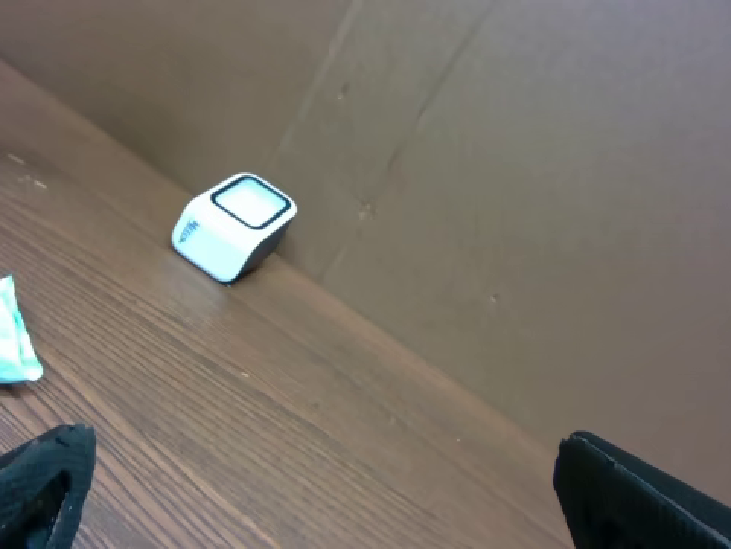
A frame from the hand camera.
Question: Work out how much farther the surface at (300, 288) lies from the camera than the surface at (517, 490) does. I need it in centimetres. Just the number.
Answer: 12.0

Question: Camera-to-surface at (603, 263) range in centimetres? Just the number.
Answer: 58.8

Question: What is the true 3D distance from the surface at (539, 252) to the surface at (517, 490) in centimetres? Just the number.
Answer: 26.6

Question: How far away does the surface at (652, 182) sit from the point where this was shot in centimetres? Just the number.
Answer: 55.7

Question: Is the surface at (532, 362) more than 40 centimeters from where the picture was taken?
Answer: yes

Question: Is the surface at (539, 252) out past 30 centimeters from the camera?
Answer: yes

